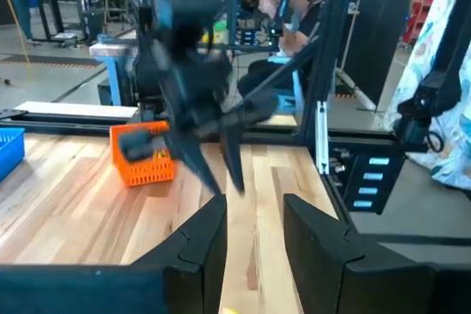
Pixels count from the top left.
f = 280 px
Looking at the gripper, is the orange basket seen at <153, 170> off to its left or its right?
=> The answer is left.
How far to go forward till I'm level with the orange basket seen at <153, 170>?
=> 14.2 inches along the approach axis.
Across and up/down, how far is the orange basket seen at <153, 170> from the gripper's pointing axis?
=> It's 5.8 inches to the left and 5.2 inches down.
